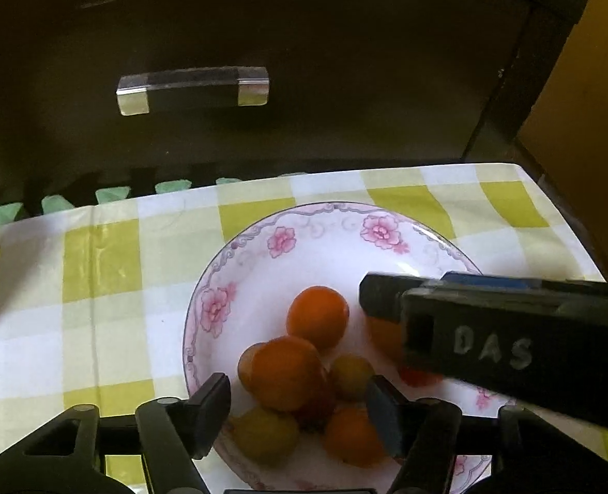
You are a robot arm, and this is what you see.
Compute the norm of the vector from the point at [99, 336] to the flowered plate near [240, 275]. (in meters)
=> It comes to 0.092 m.
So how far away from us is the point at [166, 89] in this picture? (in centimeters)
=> About 20.1 cm.
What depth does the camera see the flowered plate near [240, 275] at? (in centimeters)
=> Its depth is about 21.3 cm.
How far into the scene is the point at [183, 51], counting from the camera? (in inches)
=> 8.0 in from the camera.
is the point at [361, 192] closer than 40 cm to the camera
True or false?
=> true
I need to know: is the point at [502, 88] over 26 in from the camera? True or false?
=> false
